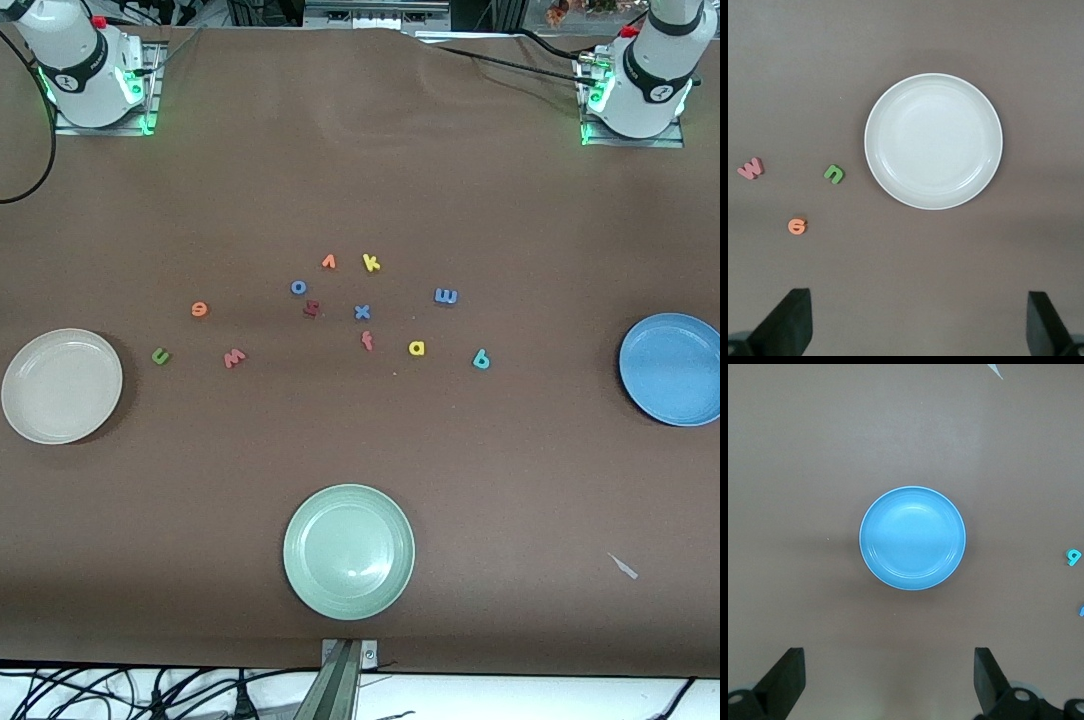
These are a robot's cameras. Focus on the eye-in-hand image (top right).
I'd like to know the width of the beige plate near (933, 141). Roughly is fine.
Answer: Roughly 0.20 meters.
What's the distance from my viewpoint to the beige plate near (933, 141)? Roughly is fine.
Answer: Roughly 0.55 meters.
